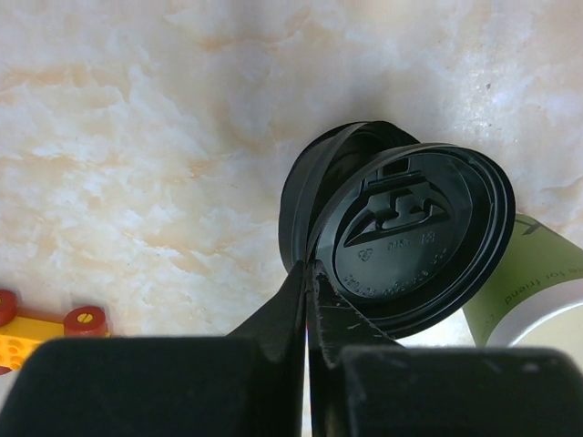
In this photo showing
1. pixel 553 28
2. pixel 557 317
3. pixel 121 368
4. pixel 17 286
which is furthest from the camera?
pixel 17 286

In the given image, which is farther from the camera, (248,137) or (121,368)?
(248,137)

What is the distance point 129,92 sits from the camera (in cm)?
22.8

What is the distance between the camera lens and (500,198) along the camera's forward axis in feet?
0.521

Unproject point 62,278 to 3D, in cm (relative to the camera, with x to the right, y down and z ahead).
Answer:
(-16.5, 4.3, 28.9)

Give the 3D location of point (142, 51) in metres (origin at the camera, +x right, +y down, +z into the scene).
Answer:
(-0.082, -0.092, 0.218)

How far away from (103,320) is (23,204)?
9.7 cm

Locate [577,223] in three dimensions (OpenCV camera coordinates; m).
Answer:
(0.192, 0.003, 0.254)

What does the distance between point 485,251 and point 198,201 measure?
17.3 cm

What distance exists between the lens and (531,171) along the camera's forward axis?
23.9cm

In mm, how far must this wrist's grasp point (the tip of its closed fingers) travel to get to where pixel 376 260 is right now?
35

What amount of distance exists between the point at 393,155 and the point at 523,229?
117 millimetres

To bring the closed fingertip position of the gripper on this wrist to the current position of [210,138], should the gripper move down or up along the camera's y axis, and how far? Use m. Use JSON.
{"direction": "up", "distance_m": 0.067}

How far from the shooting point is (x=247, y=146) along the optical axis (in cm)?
23.9

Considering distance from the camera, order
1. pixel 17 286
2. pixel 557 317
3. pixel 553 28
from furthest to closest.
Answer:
pixel 17 286 > pixel 553 28 > pixel 557 317

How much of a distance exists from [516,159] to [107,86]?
9.73 inches

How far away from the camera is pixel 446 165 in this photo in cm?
15.6

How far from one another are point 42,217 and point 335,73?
212 mm

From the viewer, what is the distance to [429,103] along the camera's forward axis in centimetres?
22.4

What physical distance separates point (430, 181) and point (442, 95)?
0.296ft

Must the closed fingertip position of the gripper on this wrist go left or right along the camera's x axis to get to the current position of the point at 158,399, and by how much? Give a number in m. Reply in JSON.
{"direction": "left", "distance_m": 0.017}

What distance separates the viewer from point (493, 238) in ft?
0.546

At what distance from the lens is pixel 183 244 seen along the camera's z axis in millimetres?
273

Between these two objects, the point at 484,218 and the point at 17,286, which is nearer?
the point at 484,218

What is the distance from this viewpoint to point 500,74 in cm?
21.5

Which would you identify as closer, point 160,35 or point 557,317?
point 557,317

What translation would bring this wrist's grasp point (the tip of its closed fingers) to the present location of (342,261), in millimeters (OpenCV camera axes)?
(15, -1, 13)
